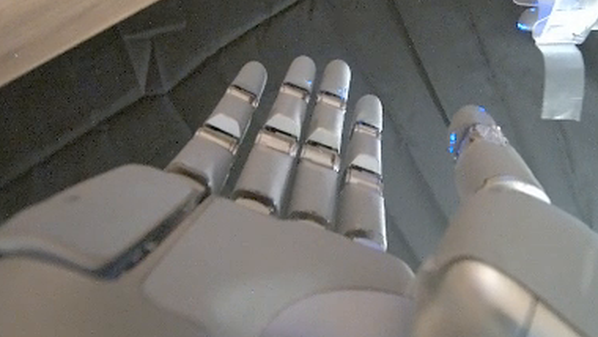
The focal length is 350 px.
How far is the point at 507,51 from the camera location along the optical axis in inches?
22.44

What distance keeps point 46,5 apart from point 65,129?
25.4cm

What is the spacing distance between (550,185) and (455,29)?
333 mm

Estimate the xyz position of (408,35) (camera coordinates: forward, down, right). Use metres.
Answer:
(0.561, -0.209, 0.187)

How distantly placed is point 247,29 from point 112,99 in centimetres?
22.9

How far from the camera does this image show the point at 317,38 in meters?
0.56

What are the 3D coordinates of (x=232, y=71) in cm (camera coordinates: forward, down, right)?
(56.3, -14.4, -10.3)

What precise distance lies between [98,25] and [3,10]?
0.493ft

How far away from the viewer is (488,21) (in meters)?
0.56

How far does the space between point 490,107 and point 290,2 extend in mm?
389

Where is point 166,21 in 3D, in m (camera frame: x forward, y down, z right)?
(0.543, -0.209, -0.199)

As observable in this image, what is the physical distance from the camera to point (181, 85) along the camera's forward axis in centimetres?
56.4

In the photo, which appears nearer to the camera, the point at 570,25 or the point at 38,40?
the point at 570,25

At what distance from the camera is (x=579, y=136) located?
0.60 meters

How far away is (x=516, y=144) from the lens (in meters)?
0.60

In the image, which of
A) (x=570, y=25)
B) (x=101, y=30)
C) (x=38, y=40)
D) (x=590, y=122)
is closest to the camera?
(x=570, y=25)

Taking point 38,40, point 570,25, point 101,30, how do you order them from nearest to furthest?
point 570,25
point 38,40
point 101,30

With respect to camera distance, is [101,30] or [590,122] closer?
[101,30]

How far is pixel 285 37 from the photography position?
1.823ft

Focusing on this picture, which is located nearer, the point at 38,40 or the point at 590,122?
the point at 38,40

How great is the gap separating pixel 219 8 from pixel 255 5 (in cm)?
5.5

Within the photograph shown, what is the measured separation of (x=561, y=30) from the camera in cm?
16.4

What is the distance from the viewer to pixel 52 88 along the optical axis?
0.56 m
